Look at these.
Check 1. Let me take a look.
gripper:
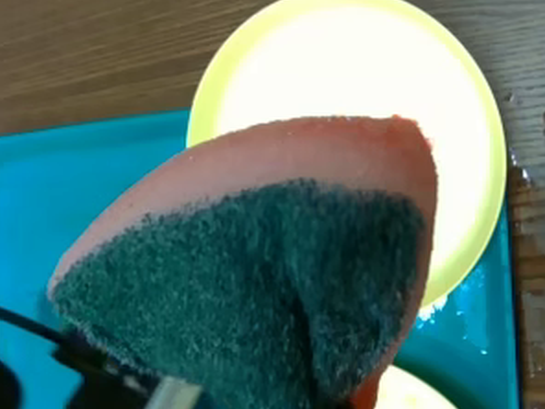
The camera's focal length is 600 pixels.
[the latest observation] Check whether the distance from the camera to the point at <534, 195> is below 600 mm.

Yes

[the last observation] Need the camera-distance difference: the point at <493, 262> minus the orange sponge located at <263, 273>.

235 mm

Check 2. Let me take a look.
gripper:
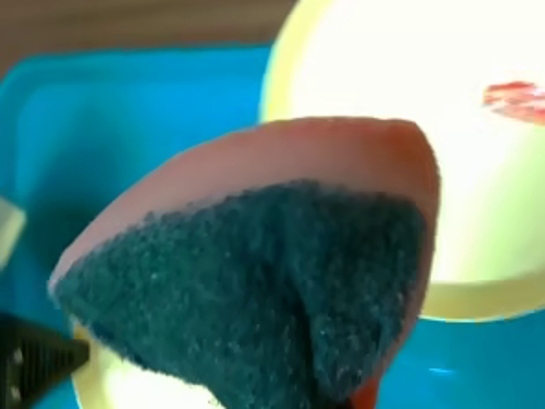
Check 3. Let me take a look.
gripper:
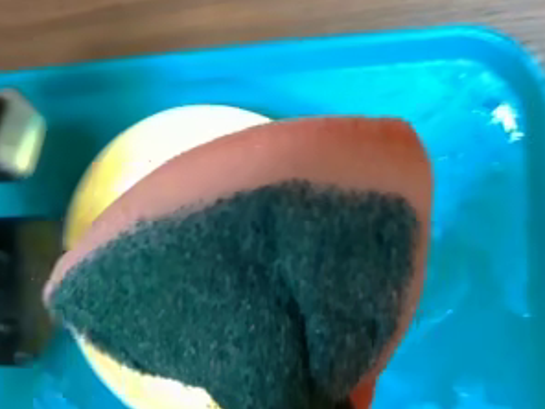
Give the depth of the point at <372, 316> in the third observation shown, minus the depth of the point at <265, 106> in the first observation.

-278 mm

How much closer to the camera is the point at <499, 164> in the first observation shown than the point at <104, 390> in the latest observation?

103 mm

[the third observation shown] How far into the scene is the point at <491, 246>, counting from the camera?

303 mm

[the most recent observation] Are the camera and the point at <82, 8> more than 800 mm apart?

No

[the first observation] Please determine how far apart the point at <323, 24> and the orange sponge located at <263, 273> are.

276 mm

